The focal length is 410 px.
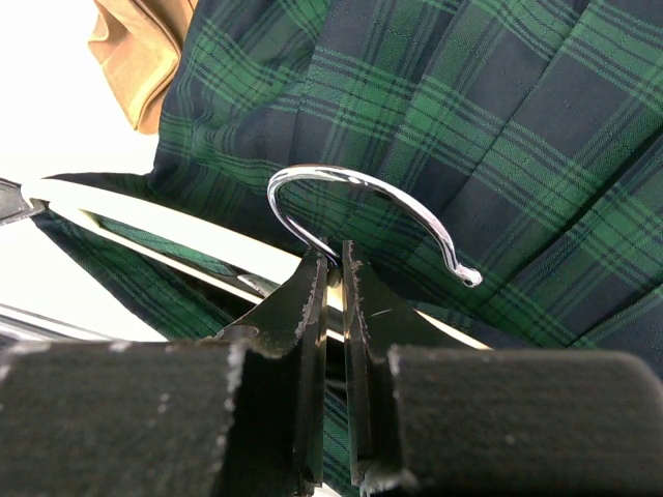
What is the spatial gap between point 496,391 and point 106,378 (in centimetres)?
3.3

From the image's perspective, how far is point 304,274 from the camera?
0.442ft

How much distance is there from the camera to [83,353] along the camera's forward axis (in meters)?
0.031

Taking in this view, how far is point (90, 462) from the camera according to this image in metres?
0.026

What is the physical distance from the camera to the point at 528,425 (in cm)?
3.0

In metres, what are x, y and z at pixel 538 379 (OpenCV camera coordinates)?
(0.016, 0.011, 0.030)

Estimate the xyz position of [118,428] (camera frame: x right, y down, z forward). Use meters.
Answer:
(-0.016, 0.014, 0.028)

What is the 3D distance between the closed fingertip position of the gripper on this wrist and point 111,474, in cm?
12.4

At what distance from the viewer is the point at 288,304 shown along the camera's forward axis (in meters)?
0.105

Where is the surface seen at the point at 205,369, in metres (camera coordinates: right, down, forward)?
(-0.012, 0.012, 0.035)

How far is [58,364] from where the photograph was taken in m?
0.030

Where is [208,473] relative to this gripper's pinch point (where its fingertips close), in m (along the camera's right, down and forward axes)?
(-0.009, 0.003, -0.118)

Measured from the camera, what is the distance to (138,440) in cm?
2.8

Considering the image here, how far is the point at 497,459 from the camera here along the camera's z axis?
0.109ft

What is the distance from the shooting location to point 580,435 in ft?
0.090
